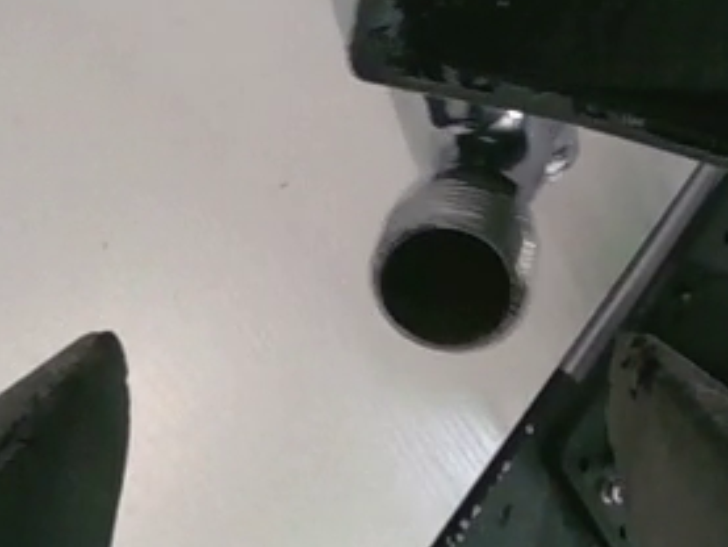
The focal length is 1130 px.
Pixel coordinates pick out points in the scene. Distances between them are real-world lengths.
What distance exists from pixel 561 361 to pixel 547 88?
0.324 meters

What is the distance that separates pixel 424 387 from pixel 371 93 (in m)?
0.106

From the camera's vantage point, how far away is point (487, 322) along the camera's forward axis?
5.30 inches

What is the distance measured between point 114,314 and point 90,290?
10 millimetres

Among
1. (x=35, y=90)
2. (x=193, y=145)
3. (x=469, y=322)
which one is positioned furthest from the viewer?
(x=193, y=145)

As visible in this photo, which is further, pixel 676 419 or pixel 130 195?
pixel 130 195

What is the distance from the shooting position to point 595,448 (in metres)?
0.454

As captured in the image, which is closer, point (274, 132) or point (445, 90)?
point (445, 90)

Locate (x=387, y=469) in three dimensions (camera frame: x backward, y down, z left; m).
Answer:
(-0.394, 0.067, -0.008)

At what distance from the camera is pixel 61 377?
0.410 ft

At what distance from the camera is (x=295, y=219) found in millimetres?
367

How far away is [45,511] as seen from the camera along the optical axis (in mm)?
113

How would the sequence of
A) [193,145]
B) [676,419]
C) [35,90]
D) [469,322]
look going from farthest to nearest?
1. [193,145]
2. [35,90]
3. [469,322]
4. [676,419]

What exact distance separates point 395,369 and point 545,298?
0.084 m

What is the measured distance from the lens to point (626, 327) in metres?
0.469

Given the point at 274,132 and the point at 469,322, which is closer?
the point at 469,322

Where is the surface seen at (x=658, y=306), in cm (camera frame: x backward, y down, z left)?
(-47.6, 1.4, -12.4)

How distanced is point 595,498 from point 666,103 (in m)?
0.337

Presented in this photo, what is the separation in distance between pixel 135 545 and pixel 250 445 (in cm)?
4.8

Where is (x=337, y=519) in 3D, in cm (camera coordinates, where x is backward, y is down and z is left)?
(-37.9, 8.1, 0.9)

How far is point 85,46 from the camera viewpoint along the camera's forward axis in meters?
0.317

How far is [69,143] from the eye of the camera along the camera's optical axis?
0.314 meters

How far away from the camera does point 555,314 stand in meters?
0.453
